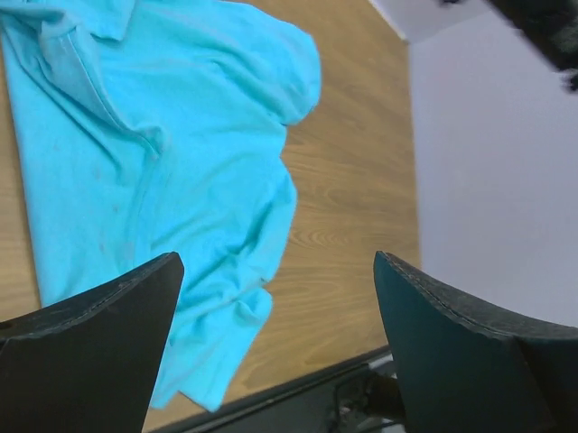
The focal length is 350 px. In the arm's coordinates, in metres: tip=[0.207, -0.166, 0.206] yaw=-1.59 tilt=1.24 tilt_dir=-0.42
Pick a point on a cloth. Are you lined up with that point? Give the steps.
Cloth: at (153, 105)
Going straight down, the gripper lands at: (95, 270)
Error right in the image ~ 0.036 m
Error up in the image ~ 0.153 m
Image right, in the arm's axes = (cos(yaw), sin(yaw)) = (cos(-1.59), sin(-1.59)) = (-0.019, -1.000)
Image up, in the arm's axes = (-sin(yaw), cos(yaw)) = (1.000, -0.019)
Move = error right * image right + error up * image up = 0.036 * (-0.019, -1.000) + 0.153 * (1.000, -0.019) = (0.152, -0.039) m
Goal = tip + move = (0.207, -0.166) + (0.152, -0.039) = (0.359, -0.205) m
Length of the move = sqrt(0.152**2 + (-0.039)**2) = 0.157 m
Lined up (within 0.02 m)? 0.157 >= 0.02, so no
